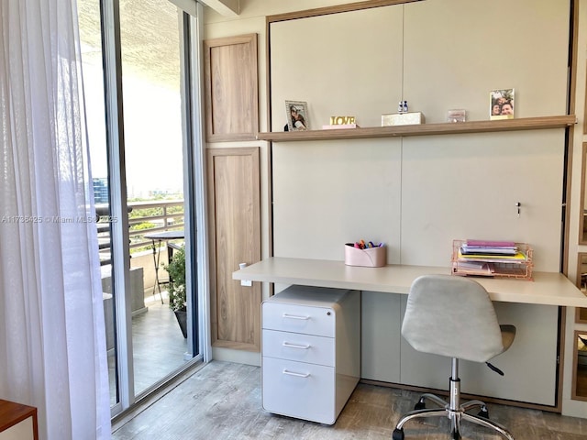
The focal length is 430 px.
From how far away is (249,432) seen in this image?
2.32 m

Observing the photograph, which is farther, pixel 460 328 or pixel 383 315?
pixel 383 315

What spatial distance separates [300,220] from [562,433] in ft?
6.29

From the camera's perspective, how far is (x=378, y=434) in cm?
230

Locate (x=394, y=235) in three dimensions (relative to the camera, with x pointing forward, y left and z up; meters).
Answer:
(2.74, -0.65, -0.10)

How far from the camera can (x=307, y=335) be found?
2367 millimetres

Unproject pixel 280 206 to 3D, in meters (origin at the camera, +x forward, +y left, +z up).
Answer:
(3.01, 0.09, 0.09)

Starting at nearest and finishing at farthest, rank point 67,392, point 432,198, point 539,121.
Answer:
1. point 67,392
2. point 539,121
3. point 432,198

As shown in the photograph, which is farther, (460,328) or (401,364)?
(401,364)

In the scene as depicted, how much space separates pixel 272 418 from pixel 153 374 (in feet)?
2.89

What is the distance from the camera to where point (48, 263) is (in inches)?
66.4

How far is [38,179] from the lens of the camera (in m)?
1.65

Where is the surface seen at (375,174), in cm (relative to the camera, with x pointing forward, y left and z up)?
(276, -53, 29)

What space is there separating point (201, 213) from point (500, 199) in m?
1.99

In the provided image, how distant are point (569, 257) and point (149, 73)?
2.71 m

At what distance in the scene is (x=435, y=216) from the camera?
8.68 ft

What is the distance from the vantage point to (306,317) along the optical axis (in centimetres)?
236

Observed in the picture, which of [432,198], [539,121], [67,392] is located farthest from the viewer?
[432,198]

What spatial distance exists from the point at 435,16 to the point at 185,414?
2.76 m

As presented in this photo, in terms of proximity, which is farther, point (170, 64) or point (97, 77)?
point (170, 64)

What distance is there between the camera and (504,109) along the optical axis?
7.82ft

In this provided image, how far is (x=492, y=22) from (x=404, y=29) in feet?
1.59

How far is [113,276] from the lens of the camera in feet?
7.88
